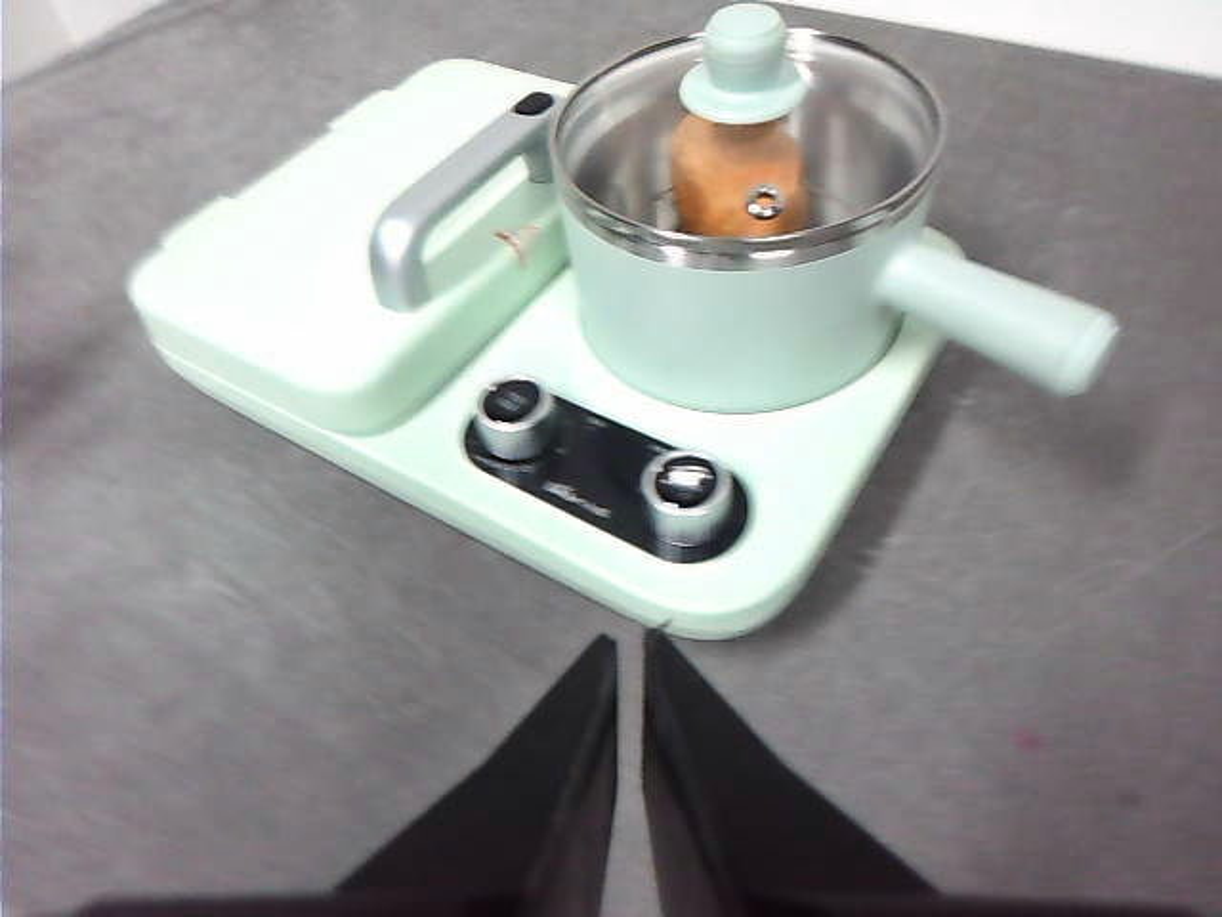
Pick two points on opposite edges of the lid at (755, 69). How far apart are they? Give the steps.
Physical span ≈ 4.3 cm
Edge pixels: (702, 46), (804, 91)
Apparent span = √((804 − 702)² + (91 − 46)²) = 111 px
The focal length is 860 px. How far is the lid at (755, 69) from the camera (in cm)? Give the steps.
Distance from the camera = focal length × physical span / apparent span = 860 × 4.3 / 111 = 33.3 cm
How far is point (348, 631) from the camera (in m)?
0.386
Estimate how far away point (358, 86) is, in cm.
71.2
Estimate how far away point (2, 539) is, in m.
0.436
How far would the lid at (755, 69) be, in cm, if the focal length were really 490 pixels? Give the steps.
Distance from the camera = focal length × physical span / apparent span = 490 × 4.3 / 111 = 19.0 cm
